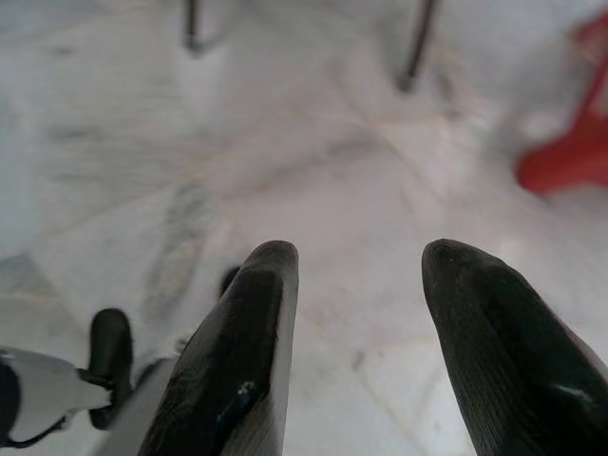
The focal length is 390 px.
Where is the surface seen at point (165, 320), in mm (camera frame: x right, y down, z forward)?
(-237, 170, 680)

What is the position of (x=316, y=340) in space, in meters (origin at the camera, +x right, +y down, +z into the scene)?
(0.028, 0.201, 0.665)

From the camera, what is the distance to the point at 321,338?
665mm

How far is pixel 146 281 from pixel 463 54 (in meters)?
0.779

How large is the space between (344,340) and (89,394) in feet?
1.268

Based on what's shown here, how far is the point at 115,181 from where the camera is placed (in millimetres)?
750

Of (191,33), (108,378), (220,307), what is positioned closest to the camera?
(220,307)

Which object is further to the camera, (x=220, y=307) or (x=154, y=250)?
(x=154, y=250)

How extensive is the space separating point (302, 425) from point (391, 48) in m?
0.745

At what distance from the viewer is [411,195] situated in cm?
70.0

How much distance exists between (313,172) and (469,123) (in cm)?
33.6

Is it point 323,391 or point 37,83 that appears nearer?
point 323,391

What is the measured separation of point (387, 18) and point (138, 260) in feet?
2.310

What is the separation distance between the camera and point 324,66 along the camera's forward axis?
0.811 meters

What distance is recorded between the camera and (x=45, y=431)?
40.6 cm

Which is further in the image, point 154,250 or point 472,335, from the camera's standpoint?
point 154,250

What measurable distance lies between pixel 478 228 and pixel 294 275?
69.3 centimetres

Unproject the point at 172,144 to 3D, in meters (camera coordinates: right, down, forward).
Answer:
(-0.252, -0.155, 0.760)

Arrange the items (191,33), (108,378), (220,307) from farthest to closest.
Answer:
(191,33)
(108,378)
(220,307)

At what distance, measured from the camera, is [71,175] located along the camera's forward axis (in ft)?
2.534

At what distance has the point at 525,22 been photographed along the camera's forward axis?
2.758 feet

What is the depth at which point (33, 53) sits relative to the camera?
0.831 metres

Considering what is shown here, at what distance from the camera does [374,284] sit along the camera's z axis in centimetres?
67.6
